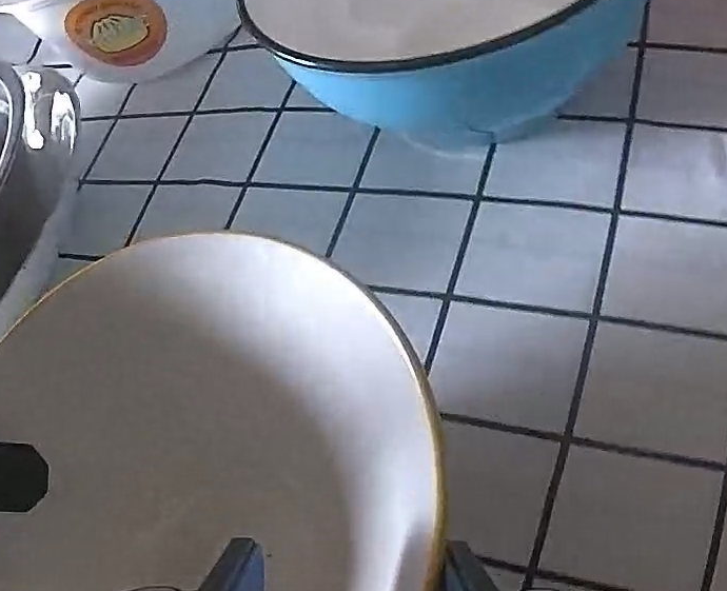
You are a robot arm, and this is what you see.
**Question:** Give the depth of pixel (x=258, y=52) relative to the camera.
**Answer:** Somewhere near 35.2 cm.

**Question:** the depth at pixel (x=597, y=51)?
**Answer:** It's 21.6 cm away.

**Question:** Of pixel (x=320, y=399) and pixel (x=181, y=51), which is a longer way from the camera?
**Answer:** Pixel (x=181, y=51), it's more distant.

